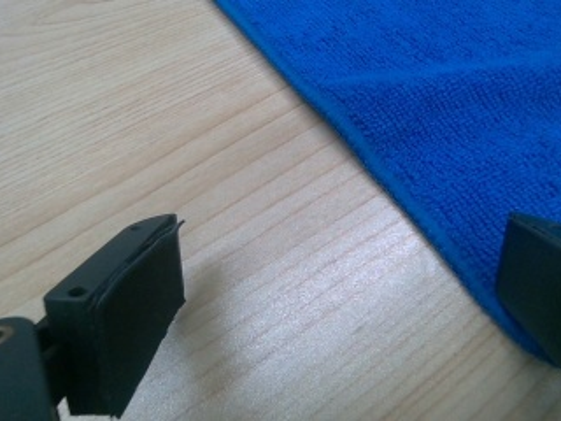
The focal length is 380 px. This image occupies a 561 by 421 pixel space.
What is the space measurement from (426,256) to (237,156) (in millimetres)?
67

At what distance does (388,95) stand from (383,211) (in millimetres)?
41

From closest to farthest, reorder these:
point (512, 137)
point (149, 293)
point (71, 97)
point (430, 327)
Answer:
1. point (149, 293)
2. point (430, 327)
3. point (512, 137)
4. point (71, 97)

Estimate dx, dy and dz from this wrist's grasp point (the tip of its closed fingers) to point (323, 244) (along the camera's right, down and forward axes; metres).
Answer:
(-0.003, 0.002, -0.003)

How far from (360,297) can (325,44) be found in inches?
3.85

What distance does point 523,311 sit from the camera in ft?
0.259

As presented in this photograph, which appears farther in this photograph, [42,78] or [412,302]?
[42,78]

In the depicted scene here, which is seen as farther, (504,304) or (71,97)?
(71,97)

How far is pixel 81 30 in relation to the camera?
6.64 inches

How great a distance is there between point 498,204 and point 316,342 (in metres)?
0.066

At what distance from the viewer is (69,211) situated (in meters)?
0.126

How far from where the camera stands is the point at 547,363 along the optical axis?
8.9cm

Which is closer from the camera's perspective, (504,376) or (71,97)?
(504,376)

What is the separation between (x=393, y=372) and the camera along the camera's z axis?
0.093 meters

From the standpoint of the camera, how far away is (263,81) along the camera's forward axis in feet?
0.467

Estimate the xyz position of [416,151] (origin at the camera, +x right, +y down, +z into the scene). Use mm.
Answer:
(44, -19, 120)

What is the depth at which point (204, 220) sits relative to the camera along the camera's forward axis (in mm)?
118

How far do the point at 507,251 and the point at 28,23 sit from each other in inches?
8.24

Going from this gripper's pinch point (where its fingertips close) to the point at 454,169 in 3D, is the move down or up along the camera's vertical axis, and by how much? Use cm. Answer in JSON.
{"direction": "up", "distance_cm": 2.0}

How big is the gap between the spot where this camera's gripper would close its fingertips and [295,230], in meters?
0.011

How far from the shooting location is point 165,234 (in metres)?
0.082

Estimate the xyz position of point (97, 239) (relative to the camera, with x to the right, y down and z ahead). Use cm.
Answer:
(-5.6, 0.9, 12.0)

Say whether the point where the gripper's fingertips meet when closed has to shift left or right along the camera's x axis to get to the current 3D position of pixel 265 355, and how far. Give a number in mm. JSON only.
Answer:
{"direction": "left", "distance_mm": 19}

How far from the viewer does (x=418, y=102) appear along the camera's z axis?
0.124 m

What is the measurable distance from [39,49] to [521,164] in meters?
0.192

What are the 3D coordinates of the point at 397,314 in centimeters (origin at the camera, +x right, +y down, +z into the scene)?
(3.1, 2.8, 9.9)

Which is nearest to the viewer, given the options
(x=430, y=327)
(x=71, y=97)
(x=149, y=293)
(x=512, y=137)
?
(x=149, y=293)
